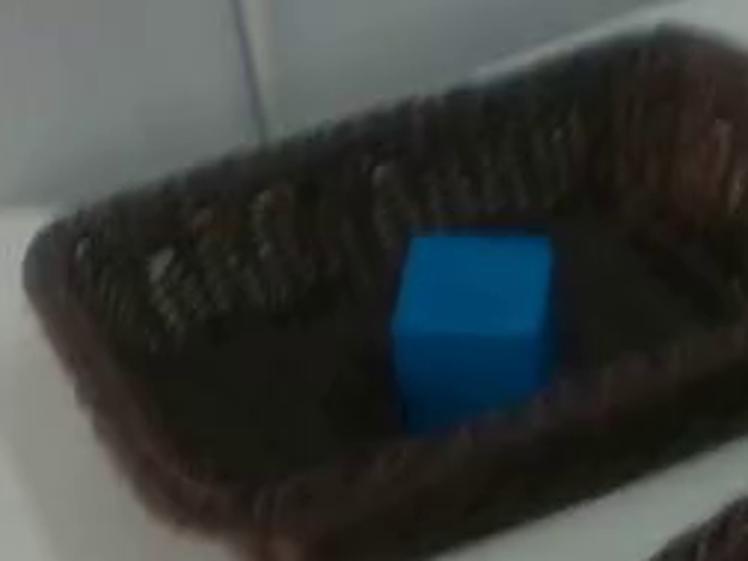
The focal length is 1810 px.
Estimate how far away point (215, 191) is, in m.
0.665
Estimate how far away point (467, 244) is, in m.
0.621
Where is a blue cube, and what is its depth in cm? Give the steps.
Location: (473, 325)
Edge pixels: (393, 332), (553, 332)
Size in the image = 553 - 393 = 160 px
Actual size ≈ 5.3 cm
Distance = focal length * actual size / size in the image = 1810 * 5.3 / 160 = 60.0 cm
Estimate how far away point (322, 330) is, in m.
0.682
